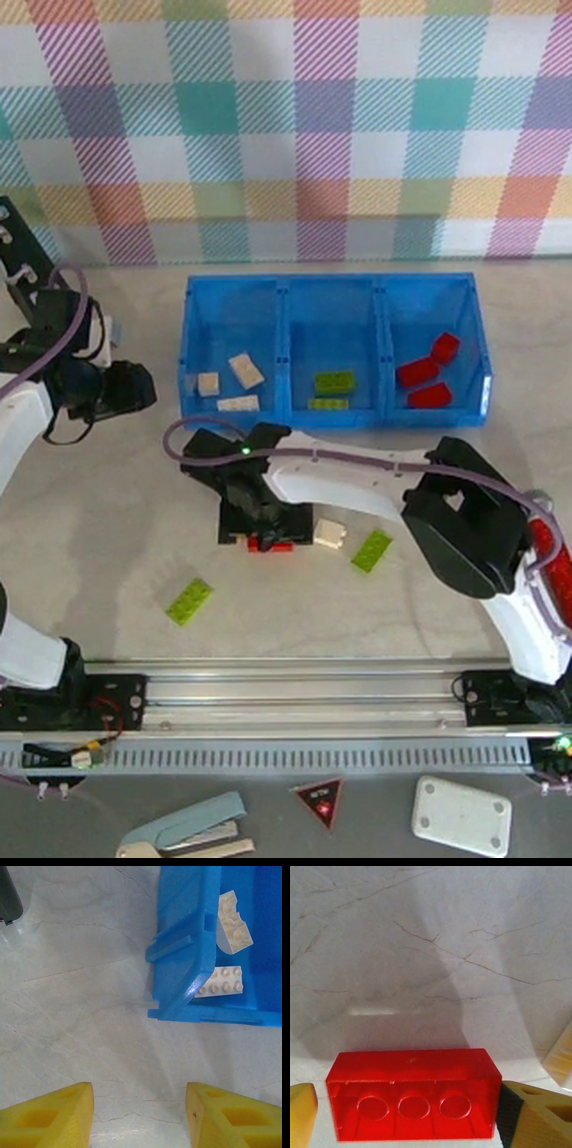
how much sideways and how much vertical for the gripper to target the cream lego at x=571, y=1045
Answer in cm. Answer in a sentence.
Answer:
That's 6.9 cm right and 1.7 cm up.
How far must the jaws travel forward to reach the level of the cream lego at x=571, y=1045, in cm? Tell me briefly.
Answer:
Around 1.0 cm to go.
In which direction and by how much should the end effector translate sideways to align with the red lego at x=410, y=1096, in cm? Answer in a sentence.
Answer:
My estimate is 0.2 cm right.
